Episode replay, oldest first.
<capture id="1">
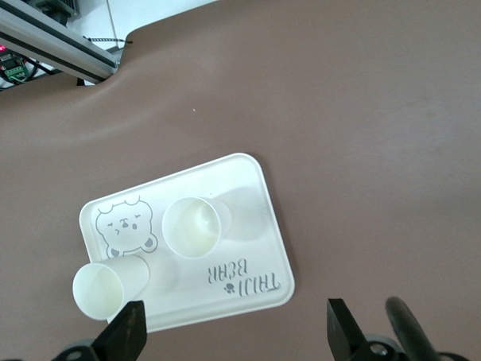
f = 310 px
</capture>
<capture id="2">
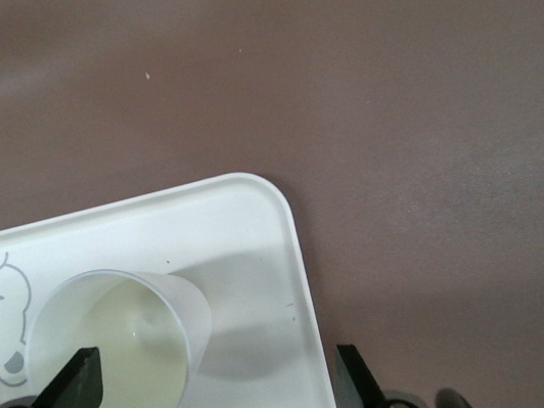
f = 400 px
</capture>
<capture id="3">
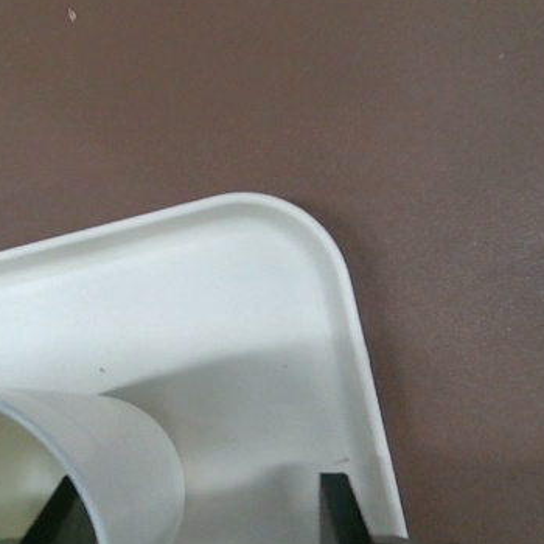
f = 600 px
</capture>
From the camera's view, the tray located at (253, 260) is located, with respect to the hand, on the right.
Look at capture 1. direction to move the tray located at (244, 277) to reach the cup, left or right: left
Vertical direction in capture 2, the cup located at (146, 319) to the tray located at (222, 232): up.
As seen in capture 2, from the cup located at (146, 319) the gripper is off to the right.
